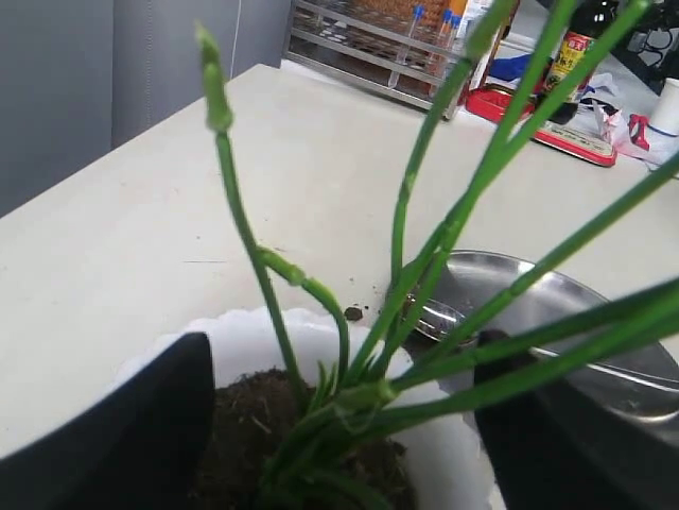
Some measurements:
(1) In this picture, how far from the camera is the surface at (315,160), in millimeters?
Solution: About 533 millimeters
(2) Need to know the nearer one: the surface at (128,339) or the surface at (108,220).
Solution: The surface at (128,339)
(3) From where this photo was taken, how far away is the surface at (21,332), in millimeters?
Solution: About 279 millimeters
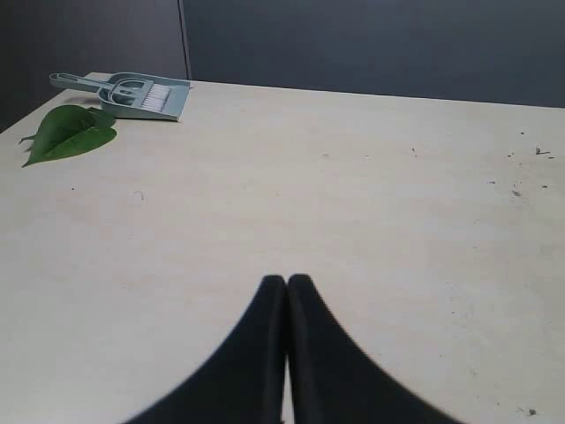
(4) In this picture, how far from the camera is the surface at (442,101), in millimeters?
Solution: About 651 millimeters
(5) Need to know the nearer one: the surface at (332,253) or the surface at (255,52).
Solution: The surface at (332,253)
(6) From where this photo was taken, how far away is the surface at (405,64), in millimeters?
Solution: About 867 millimeters
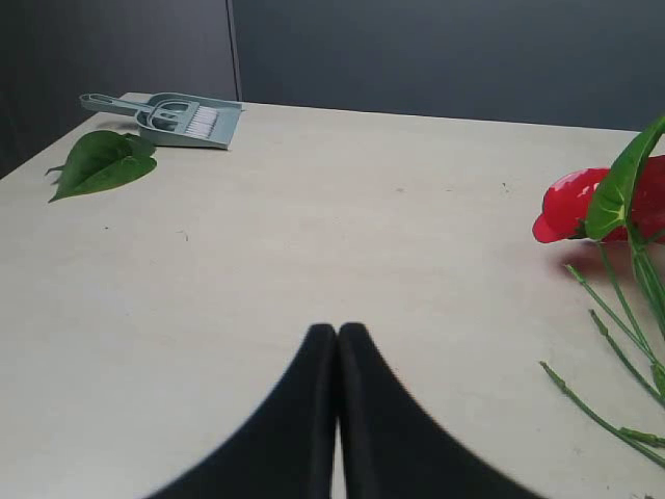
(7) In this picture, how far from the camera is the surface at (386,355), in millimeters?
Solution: About 331 millimeters
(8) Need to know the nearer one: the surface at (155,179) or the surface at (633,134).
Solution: The surface at (155,179)
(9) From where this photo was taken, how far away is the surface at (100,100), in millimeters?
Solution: About 590 millimeters
